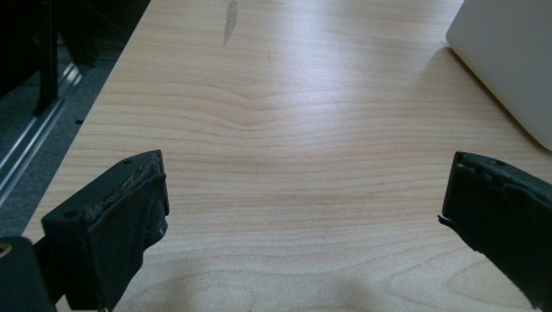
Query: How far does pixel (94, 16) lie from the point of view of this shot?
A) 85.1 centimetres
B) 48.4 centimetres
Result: A)
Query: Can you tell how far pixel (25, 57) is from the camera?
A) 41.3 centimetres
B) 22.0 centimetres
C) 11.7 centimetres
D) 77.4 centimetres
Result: D)
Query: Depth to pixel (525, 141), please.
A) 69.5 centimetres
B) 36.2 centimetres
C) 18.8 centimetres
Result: C)
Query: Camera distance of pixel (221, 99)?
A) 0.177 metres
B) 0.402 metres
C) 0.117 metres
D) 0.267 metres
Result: A)
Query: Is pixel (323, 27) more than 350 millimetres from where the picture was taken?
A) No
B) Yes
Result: A)
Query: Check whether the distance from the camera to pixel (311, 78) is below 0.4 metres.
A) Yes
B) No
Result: A)
